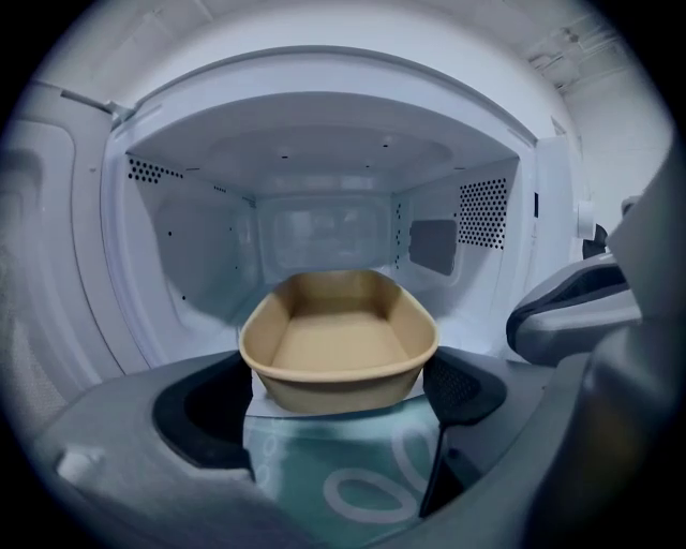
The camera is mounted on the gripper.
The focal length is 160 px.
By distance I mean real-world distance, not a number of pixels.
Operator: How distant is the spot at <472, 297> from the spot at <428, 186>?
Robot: 172 millimeters
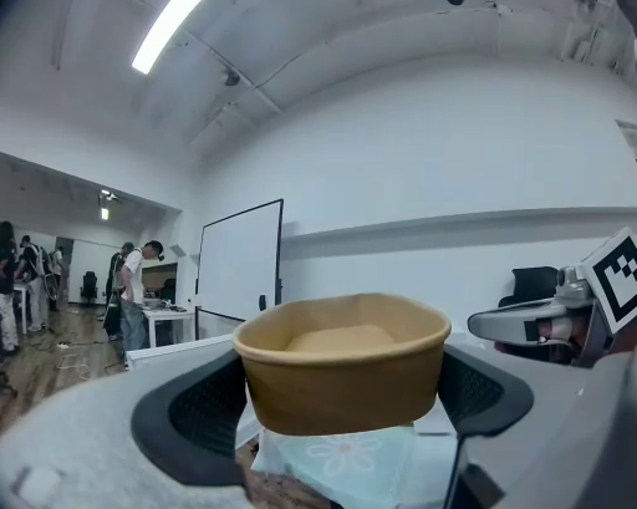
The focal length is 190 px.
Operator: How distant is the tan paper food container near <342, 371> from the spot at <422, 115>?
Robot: 1652 millimeters
